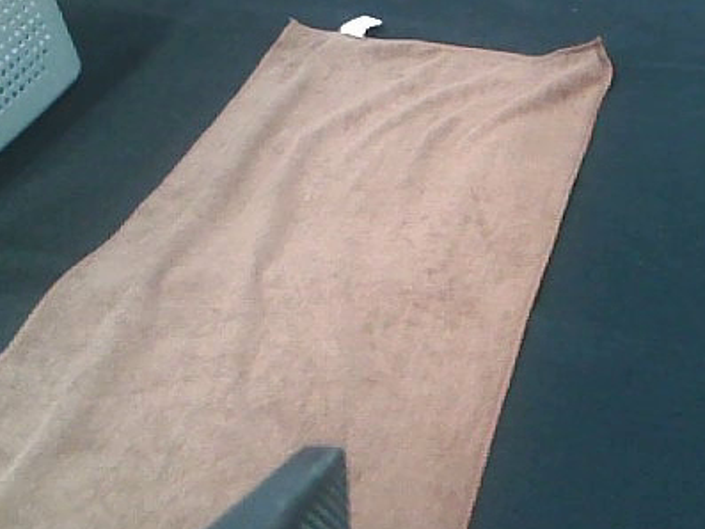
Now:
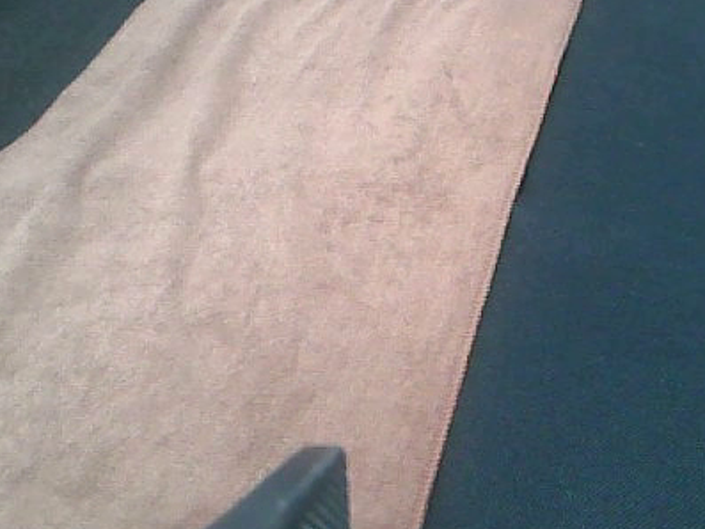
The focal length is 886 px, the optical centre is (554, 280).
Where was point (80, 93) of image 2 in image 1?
[157, 206]
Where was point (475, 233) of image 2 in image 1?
[497, 336]
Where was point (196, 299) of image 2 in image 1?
[258, 388]
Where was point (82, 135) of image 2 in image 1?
[159, 243]
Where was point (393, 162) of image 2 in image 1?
[427, 273]
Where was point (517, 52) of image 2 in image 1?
[535, 180]
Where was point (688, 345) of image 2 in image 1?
[679, 438]
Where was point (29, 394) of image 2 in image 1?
[115, 468]
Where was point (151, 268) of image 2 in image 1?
[220, 361]
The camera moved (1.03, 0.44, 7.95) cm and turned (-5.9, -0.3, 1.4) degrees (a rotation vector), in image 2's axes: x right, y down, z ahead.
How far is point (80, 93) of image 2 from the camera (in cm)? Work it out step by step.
Same point in image 1: (157, 206)
Lens distortion: small
Corrected for the turn = (157, 206) rotated by (5.9, 0.3, -1.4) degrees = (154, 123)
Disparity in x = 154 - 80 = 74 px
Pixels from centre = 154 - 554 = -400 px
Depth = (focal length * move right - pixels from centre * move ahead) / disparity = (886 * 1.03 - (-400) * 7.95) / 74 = (912.58 - (-3180)) / 74 = 4092.58 / 74 = 55.3 cm
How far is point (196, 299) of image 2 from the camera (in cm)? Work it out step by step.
Same point in image 1: (258, 388)
Lens distortion: small
Corrected for the turn = (258, 388) rotated by (5.9, 0.3, -1.4) degrees = (267, 303)
Disparity in x = 267 - 196 = 71 px
Pixels from centre = 267 - 554 = -287 px
Depth = (focal length * move right - pixels from centre * move ahead) / disparity = (886 * 1.03 - (-287) * 7.95) / 71 = (912.58 - (-2281.65)) / 71 = 3194.23 / 71 = 45.0 cm
